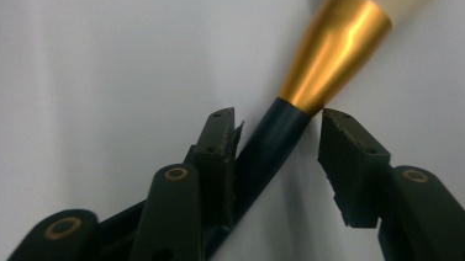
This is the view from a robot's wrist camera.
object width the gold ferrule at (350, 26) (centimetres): 2.2
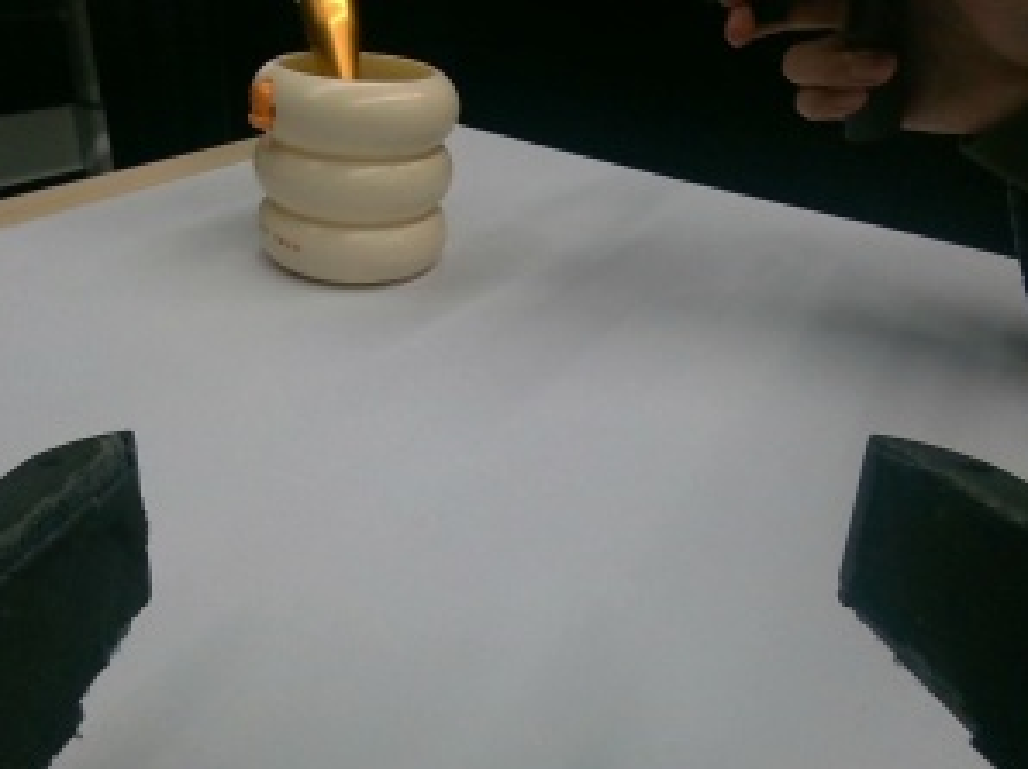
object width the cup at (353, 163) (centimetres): 9.7
